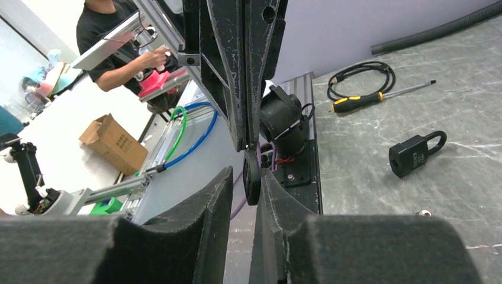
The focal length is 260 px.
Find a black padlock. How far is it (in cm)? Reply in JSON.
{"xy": [410, 153], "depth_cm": 37.1}
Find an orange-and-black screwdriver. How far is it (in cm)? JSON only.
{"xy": [347, 103], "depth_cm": 54.8}
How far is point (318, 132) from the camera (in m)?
0.566
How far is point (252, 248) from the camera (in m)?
0.439
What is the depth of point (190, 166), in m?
0.720
